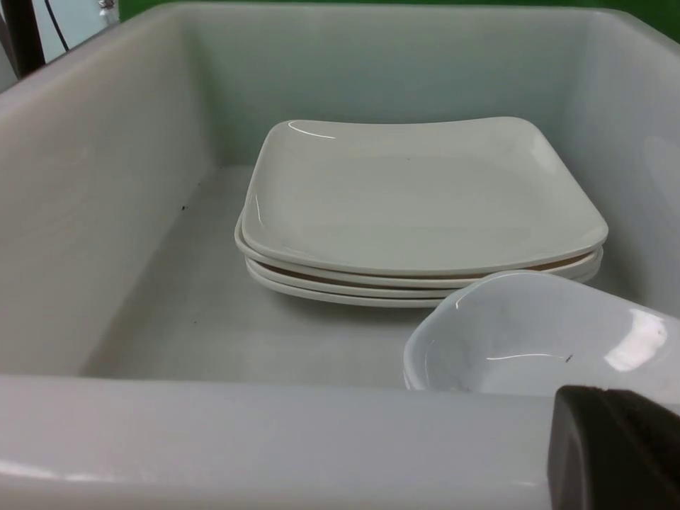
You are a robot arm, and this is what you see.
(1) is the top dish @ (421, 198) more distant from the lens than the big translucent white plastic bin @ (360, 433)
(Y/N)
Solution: Y
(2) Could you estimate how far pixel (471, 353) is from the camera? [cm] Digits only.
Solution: 29.2
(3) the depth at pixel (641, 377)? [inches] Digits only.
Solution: 10.9
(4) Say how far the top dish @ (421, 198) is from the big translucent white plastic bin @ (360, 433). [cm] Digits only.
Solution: 35.5
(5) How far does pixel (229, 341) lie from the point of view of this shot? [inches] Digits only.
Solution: 15.0
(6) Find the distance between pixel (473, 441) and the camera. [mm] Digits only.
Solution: 128
